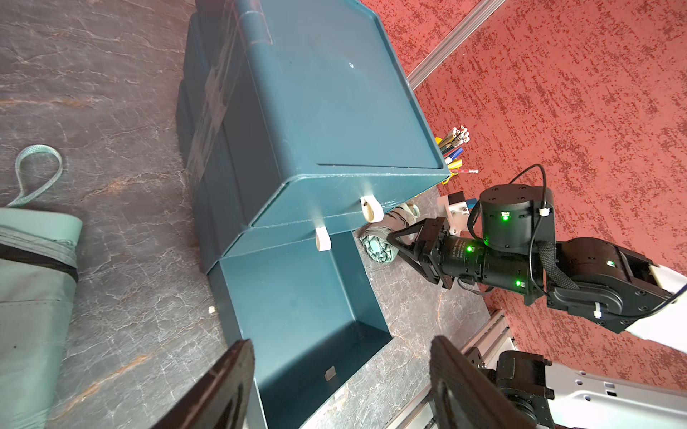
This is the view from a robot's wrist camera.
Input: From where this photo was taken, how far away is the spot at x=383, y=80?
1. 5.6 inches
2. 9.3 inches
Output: 2
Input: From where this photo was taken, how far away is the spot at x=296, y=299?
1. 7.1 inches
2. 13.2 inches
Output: 2
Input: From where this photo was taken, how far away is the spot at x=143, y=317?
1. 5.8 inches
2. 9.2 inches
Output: 2
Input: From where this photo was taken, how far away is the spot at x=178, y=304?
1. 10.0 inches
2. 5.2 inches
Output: 1
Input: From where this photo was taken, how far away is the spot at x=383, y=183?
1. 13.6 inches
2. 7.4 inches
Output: 2
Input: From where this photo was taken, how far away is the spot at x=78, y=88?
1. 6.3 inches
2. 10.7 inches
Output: 2
